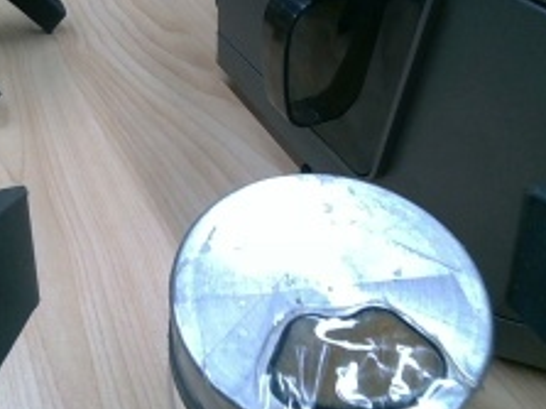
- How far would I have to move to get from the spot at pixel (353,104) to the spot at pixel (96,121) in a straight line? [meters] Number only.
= 0.14
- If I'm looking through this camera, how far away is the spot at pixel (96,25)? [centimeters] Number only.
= 35
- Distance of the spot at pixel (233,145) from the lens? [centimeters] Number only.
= 27
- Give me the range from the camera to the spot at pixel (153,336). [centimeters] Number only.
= 20
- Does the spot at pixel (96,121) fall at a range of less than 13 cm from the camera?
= No
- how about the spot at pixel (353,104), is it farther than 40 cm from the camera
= No
